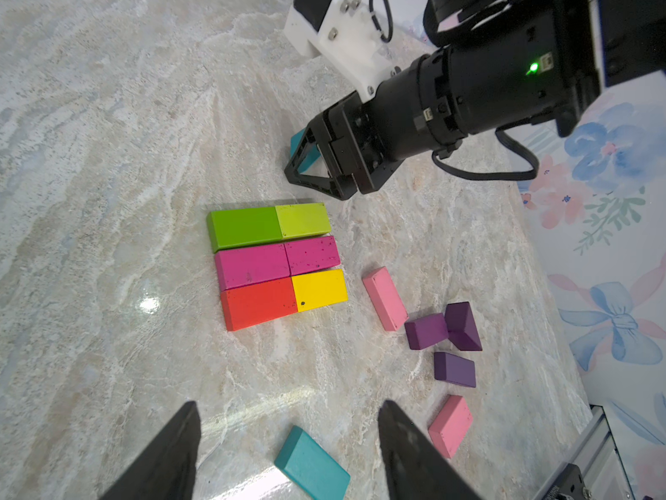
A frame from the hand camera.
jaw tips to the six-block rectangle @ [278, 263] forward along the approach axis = 15 cm
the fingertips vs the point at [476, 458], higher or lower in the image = Higher
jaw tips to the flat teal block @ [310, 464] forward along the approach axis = 6 cm
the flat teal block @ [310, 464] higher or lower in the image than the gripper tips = Lower
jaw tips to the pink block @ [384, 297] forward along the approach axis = 19 cm
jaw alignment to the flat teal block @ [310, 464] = 2 cm right, then 15 cm down
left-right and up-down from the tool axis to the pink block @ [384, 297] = 10 cm right, then 9 cm down
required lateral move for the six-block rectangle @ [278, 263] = Left
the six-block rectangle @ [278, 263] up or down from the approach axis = Down
